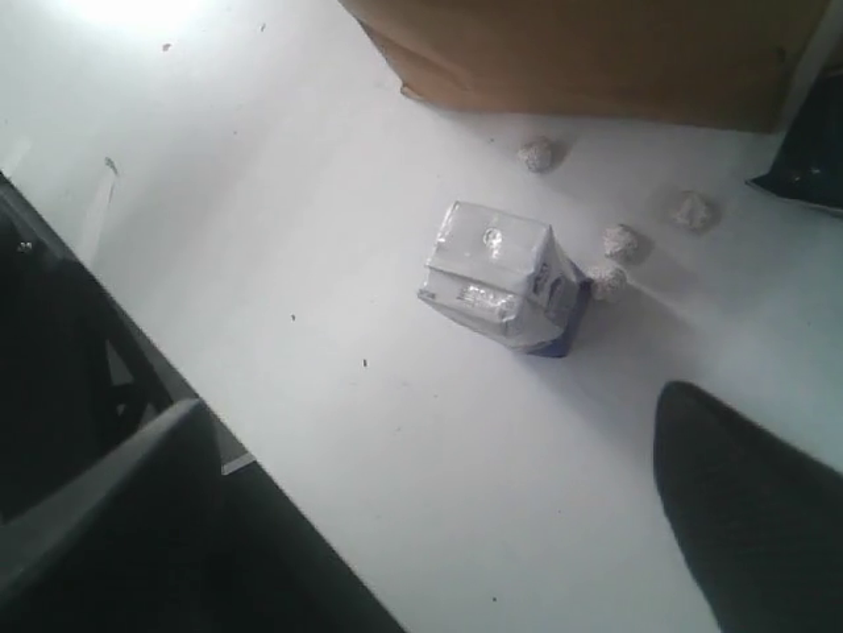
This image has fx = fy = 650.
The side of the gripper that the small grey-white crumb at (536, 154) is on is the right.
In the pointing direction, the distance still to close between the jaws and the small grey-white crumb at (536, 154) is 0.272 m.
